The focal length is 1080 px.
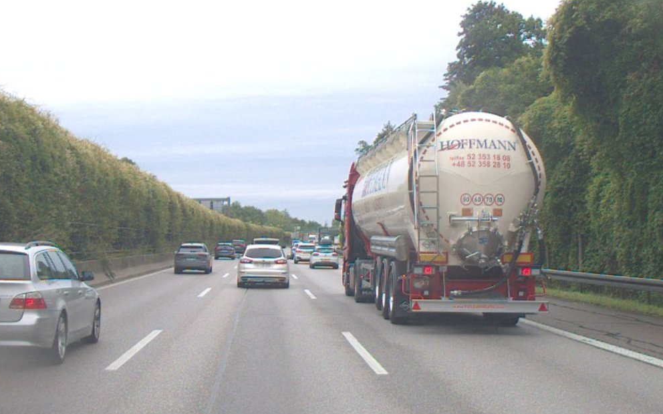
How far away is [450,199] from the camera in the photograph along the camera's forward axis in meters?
17.8

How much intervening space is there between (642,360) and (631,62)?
16715 millimetres

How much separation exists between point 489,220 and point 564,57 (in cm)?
1533

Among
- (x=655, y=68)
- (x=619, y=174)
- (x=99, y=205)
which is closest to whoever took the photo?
(x=655, y=68)

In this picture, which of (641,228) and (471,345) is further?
(641,228)

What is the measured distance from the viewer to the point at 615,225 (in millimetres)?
35905

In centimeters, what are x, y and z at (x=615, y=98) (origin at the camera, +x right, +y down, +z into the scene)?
(837, -303, 3223)

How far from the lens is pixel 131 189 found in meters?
48.4

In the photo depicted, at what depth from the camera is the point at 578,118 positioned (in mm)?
33096

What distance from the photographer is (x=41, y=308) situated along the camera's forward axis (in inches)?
456

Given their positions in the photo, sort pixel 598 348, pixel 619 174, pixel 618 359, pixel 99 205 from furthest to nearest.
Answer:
1. pixel 99 205
2. pixel 619 174
3. pixel 598 348
4. pixel 618 359

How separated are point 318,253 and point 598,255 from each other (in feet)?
101

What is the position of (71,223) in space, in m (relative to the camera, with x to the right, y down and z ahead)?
(-8.34, 0.50, 34.28)

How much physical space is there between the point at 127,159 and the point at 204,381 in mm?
37739

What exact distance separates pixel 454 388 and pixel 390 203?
34.8 feet

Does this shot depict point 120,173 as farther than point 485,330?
Yes

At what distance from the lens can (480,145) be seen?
58.8 ft

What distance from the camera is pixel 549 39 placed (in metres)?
31.4

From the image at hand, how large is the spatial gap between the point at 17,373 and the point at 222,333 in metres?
7.15

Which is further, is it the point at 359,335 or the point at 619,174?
the point at 619,174

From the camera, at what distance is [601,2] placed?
2976cm

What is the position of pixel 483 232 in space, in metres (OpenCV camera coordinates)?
(2.48, 0.40, 17.74)

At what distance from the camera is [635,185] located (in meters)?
32.2
